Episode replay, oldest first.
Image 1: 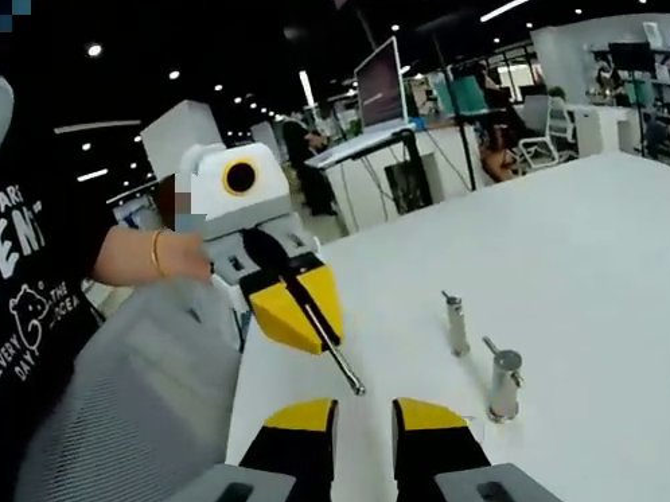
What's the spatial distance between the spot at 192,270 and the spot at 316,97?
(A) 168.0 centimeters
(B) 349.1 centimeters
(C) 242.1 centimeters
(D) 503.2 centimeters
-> D
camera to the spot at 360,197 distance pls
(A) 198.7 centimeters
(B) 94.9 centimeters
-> A
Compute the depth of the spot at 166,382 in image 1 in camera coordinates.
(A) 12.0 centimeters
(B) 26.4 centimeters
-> B
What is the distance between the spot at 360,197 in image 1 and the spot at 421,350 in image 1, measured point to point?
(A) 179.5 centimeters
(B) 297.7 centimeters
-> A
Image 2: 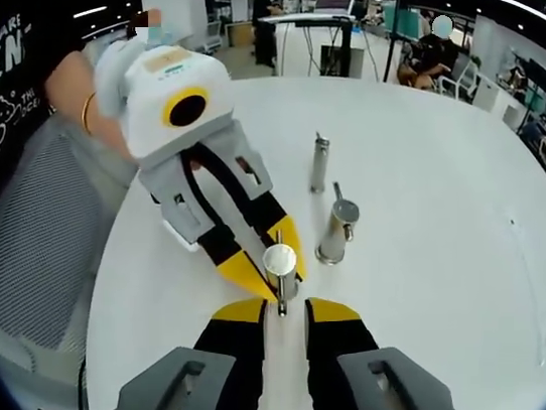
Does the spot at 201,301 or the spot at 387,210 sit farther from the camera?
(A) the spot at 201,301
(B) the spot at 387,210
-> B
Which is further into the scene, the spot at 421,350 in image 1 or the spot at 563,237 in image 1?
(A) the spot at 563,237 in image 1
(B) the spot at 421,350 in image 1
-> A
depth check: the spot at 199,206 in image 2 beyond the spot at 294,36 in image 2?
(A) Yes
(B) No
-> B
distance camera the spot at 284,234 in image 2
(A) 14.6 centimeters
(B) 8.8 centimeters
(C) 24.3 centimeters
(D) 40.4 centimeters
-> A
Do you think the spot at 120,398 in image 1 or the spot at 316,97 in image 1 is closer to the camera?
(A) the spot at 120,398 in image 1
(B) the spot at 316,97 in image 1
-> A
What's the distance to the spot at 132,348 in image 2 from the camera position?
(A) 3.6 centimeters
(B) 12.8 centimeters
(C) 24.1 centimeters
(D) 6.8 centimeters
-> B
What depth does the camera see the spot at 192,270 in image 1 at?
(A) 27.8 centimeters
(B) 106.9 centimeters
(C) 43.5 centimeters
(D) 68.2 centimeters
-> A
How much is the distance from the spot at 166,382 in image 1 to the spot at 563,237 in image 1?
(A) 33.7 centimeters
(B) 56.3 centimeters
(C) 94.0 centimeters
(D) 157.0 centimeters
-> B
